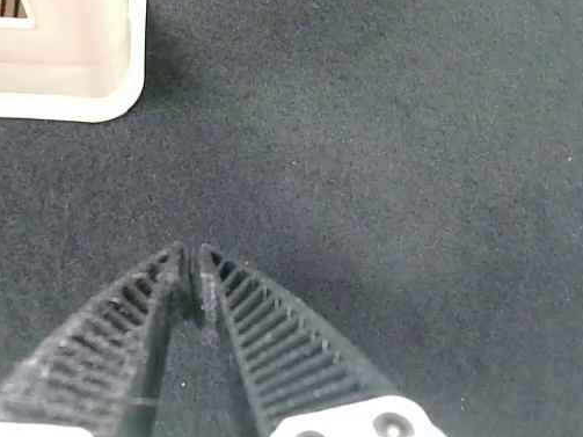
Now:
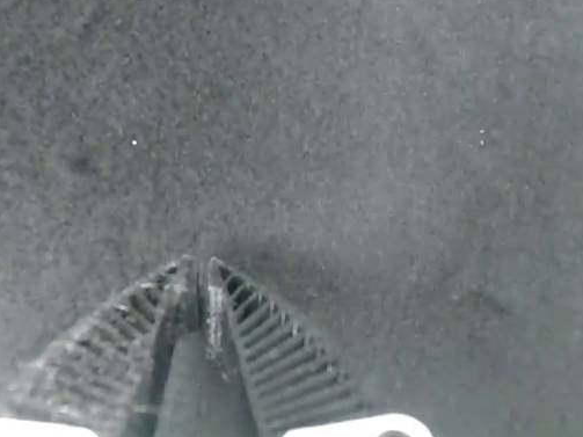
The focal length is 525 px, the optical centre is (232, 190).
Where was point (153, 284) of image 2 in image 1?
moved
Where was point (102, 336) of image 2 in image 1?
moved
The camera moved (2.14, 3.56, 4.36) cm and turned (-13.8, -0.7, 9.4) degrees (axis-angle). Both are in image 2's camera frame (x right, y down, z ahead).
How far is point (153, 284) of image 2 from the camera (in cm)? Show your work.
Match in image 1: it moved, so can't triangulate
Depth ≈ 11.6 cm
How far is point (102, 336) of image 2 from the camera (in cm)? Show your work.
Match in image 1: it moved, so can't triangulate
Depth ≈ 9.9 cm
